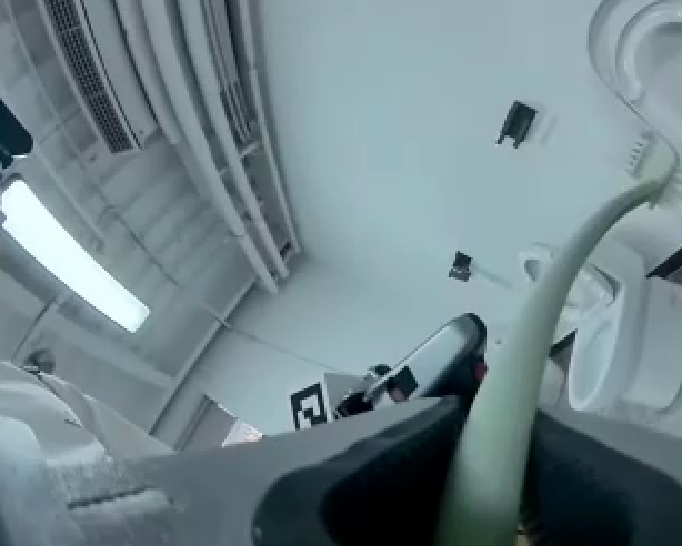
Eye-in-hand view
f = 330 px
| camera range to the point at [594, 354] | 1.137 metres. |
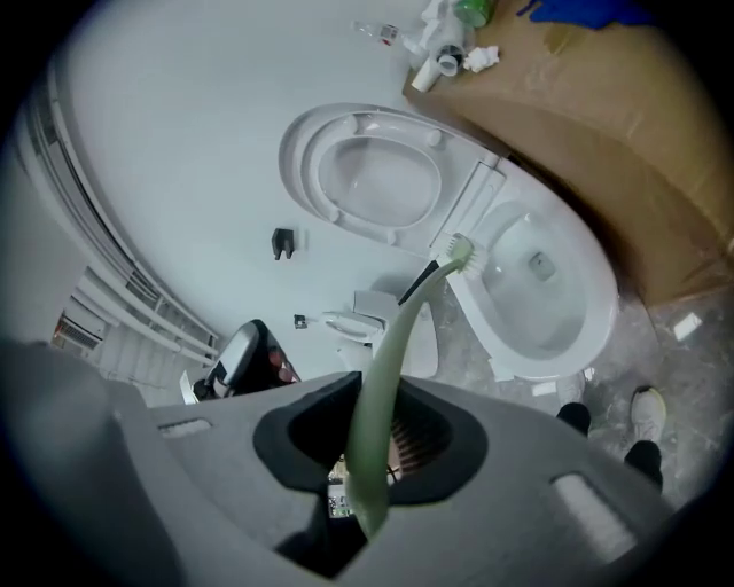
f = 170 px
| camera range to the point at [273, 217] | 0.818 metres. |
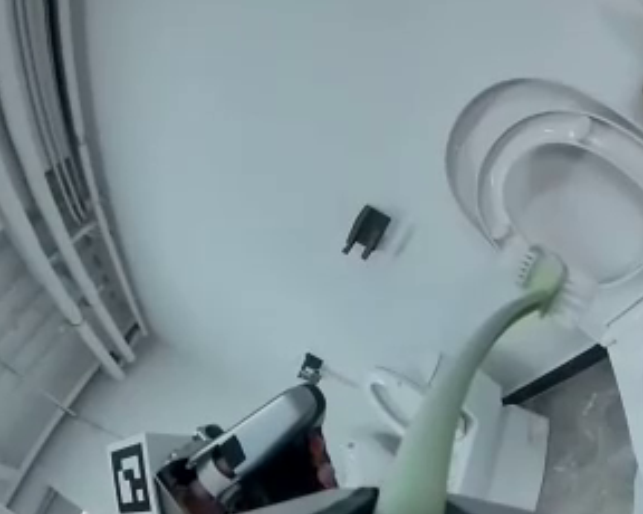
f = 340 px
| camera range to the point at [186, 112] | 1.280 metres. |
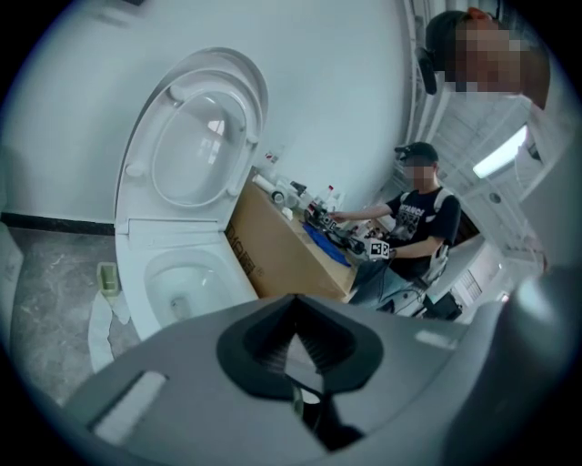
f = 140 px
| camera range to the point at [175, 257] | 0.357 metres. |
